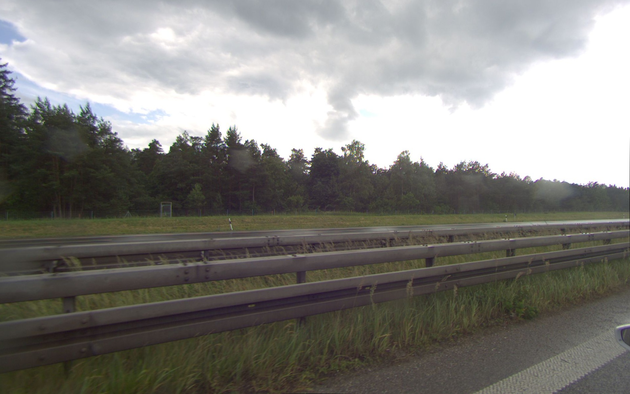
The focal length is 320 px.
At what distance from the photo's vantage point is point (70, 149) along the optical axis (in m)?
37.8

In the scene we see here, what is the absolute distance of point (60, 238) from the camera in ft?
14.0

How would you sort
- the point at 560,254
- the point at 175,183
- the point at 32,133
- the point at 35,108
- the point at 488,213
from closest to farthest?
the point at 560,254 → the point at 32,133 → the point at 35,108 → the point at 175,183 → the point at 488,213

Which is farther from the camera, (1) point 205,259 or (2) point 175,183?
(2) point 175,183

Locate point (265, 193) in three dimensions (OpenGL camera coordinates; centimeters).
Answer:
(-804, 81, -5055)

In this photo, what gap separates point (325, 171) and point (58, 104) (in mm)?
44170

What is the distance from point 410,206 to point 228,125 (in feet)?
127

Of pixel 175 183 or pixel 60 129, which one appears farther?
pixel 175 183

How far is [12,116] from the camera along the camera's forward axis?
40.6 meters

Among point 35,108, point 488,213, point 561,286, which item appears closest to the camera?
point 561,286

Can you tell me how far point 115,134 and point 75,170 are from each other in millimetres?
11687

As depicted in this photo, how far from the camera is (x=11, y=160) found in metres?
41.8

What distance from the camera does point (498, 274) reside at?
15.6 feet

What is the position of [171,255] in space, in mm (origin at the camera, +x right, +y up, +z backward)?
(-2225, -823, -4937)

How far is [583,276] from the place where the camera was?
18.8 feet

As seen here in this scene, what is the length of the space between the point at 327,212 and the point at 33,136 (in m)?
33.5

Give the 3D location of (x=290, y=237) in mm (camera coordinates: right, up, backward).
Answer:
(-495, -670, -5921)

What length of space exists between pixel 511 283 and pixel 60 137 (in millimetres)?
45449

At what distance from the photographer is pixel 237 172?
168ft

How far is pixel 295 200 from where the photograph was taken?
5409cm

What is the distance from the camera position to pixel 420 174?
7063 centimetres

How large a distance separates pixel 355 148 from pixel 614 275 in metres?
57.8

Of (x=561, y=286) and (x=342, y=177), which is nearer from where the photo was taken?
(x=561, y=286)
